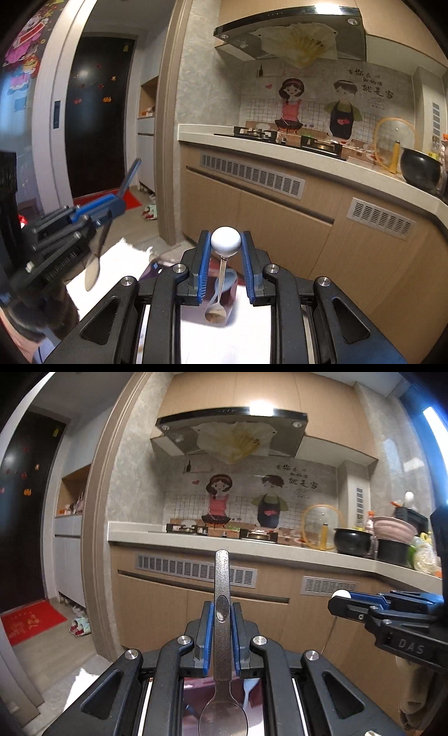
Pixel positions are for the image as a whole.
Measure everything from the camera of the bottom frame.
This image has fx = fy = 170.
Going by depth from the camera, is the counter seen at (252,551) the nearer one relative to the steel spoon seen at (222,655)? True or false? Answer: False
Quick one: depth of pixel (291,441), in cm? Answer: 85.1 cm
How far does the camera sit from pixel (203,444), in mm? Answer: 1010 mm
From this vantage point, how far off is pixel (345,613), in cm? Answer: 11.6 cm
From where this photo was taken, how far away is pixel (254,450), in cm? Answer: 96.1 cm
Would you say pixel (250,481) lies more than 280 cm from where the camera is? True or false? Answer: False
